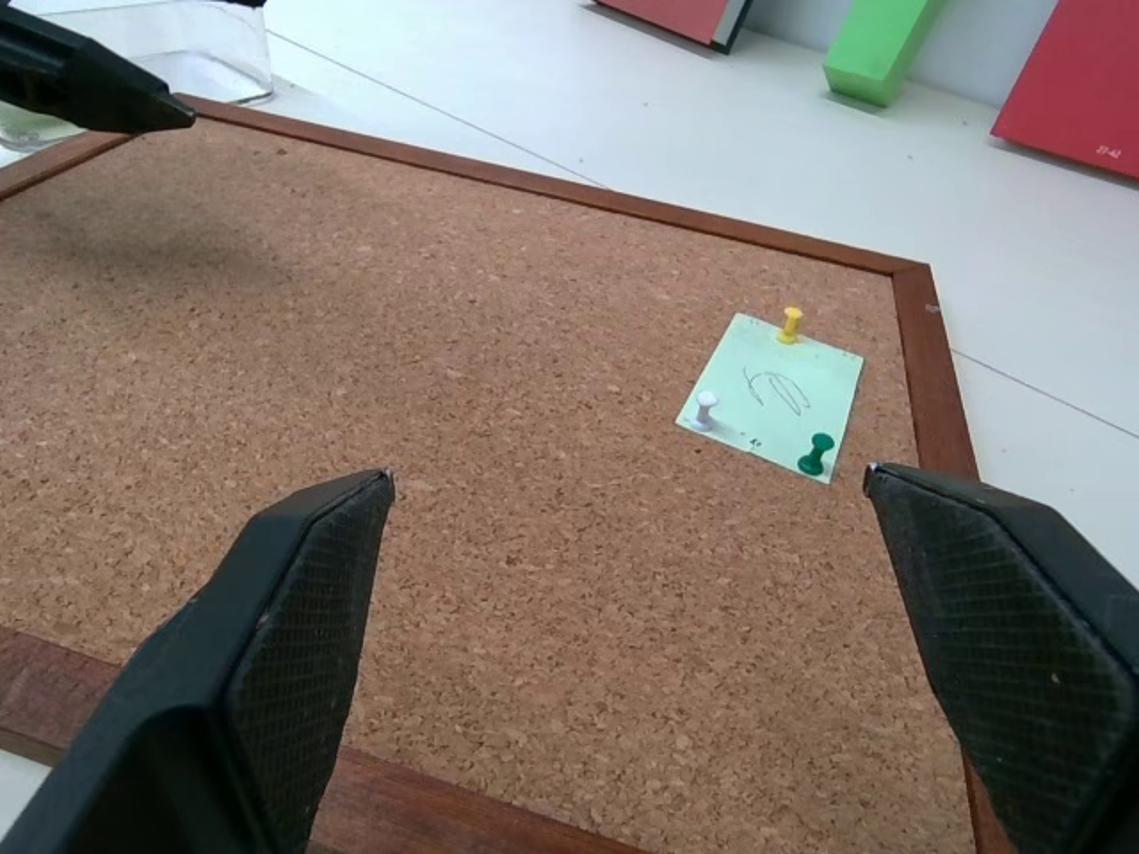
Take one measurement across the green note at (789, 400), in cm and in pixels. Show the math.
Real size ≈ 5.0 cm
Edges: (706, 370), (846, 421)
Size in the image = sqrt((846 - 706)^2 + (421 - 370)^2) = 149 px
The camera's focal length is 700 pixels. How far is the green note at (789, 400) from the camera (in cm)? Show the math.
Depth = focal length * real size / size in the image = 700 * 5.0 / 149 = 23.5 cm
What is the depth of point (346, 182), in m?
0.32
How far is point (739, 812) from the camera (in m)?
0.14
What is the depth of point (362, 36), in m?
0.53
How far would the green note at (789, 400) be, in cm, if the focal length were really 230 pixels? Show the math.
Depth = focal length * real size / size in the image = 230 * 5.0 / 149 = 7.7 cm
